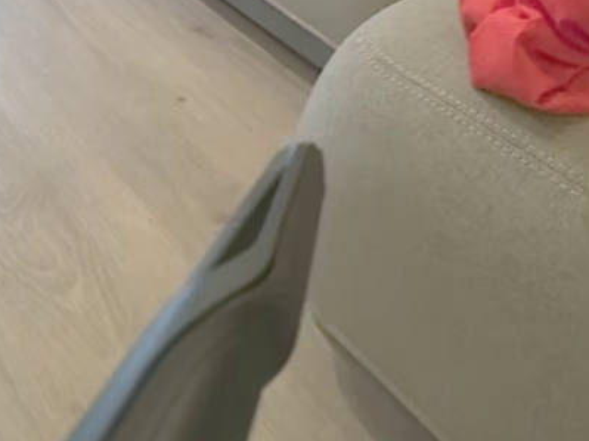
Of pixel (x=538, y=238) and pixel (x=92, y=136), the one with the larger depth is pixel (x=92, y=136).
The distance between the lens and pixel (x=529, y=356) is 39.3 centimetres.
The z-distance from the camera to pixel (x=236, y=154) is 92.0 centimetres.
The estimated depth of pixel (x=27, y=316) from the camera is 75.3 centimetres.
